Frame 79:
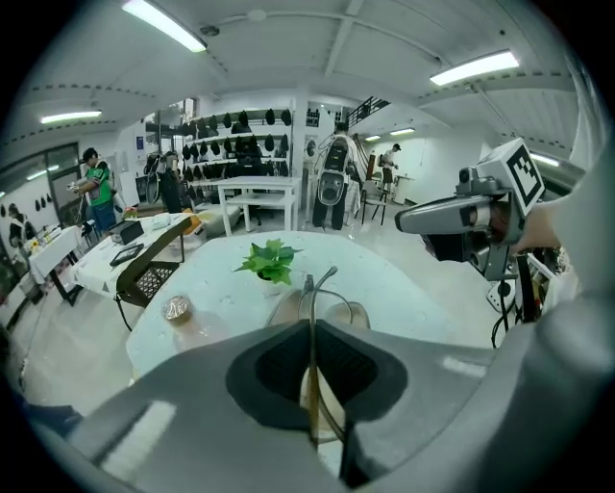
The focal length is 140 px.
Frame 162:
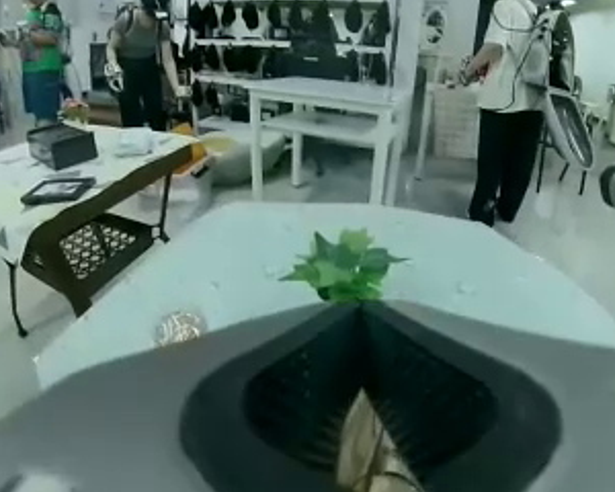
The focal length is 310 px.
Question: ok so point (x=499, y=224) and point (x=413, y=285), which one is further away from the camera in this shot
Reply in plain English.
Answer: Out of point (x=499, y=224) and point (x=413, y=285), the one further from the camera is point (x=499, y=224).

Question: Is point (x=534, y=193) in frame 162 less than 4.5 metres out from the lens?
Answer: yes

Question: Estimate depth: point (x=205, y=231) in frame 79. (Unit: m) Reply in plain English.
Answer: Point (x=205, y=231) in frame 79 lies at roughly 1.6 metres from the camera.

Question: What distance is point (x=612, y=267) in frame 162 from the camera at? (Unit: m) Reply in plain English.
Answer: As far as I can tell, point (x=612, y=267) in frame 162 is 1.3 metres from the camera.

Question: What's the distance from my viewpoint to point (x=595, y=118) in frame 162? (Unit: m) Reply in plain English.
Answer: The camera is separated from point (x=595, y=118) in frame 162 by 3.1 metres.

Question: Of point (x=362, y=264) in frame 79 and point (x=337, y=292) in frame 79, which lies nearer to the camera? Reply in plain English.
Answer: Looking at point (x=362, y=264) in frame 79 and point (x=337, y=292) in frame 79, the camera sits closer to point (x=337, y=292) in frame 79.

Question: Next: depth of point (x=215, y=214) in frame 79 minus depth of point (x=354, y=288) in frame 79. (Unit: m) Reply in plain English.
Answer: Along the depth axis, point (x=215, y=214) in frame 79 lies beyond point (x=354, y=288) in frame 79 by 1.5 metres.

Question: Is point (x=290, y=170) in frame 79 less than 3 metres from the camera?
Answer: yes

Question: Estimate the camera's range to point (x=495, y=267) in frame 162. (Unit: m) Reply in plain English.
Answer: Point (x=495, y=267) in frame 162 sits 0.4 metres from the camera.

